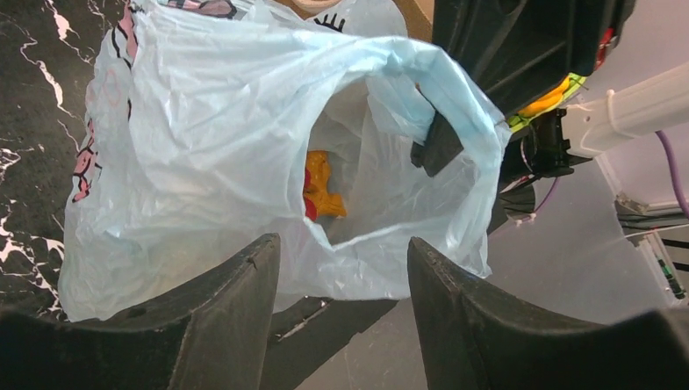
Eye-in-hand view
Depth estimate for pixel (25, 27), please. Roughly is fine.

approx. 15 inches

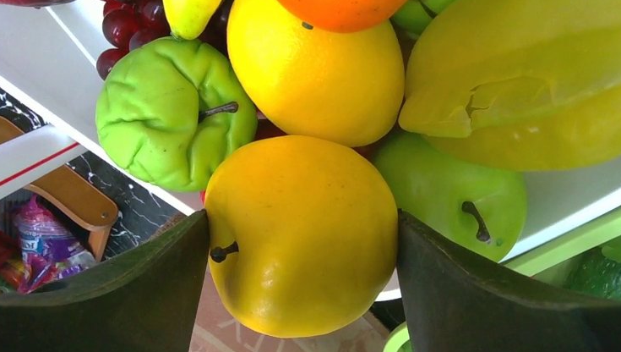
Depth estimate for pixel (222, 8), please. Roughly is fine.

approx. 6 inches

